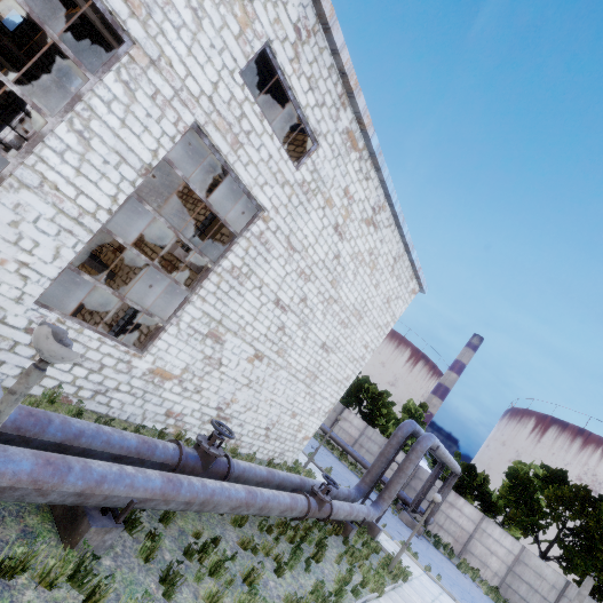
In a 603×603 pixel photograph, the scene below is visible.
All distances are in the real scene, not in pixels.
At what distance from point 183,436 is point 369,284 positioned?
9178 mm

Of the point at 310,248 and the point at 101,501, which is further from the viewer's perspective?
the point at 310,248

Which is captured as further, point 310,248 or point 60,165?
point 310,248

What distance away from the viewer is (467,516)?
88.0 ft

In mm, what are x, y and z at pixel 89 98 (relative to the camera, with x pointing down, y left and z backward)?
(-3632, 3805, -6986)

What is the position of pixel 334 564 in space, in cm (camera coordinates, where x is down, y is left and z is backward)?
(798, -102, -1059)

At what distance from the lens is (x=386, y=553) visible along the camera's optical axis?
14.3 metres

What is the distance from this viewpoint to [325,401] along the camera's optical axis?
17.0 meters

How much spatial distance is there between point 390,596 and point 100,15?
1675 centimetres

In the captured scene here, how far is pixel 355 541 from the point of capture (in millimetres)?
13434

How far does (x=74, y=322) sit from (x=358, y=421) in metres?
30.3

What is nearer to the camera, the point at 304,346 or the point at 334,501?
the point at 334,501

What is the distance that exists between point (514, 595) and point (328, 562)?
73.9 feet

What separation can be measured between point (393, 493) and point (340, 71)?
15.5 m

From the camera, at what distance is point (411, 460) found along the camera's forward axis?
1540 cm

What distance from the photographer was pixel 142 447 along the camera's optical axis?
6541 mm

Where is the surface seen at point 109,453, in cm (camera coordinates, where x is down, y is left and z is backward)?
(253, 316, -602)

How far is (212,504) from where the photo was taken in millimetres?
6715

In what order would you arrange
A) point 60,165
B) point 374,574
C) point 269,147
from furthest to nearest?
1. point 374,574
2. point 269,147
3. point 60,165

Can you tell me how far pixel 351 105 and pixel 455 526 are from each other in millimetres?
29855

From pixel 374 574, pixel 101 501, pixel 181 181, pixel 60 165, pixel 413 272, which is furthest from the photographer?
pixel 413 272

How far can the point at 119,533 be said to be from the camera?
549cm

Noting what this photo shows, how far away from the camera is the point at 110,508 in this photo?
17.7ft
